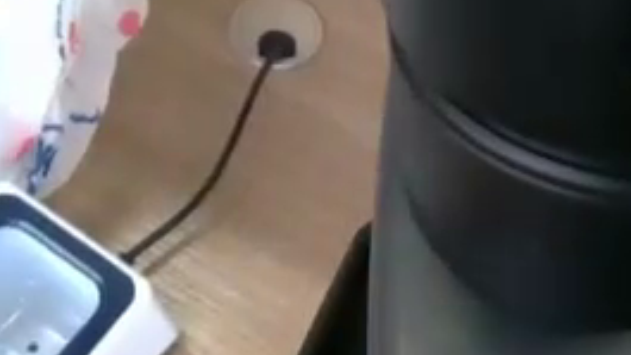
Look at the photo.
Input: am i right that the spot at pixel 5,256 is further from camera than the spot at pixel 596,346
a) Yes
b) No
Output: a
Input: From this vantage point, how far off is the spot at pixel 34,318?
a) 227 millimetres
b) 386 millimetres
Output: b
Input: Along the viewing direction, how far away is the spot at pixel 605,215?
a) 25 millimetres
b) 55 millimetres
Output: b
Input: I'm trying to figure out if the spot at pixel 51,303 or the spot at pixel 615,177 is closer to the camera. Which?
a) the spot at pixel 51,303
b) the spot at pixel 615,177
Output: b
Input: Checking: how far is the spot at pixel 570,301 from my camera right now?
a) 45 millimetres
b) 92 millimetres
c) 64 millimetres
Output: c
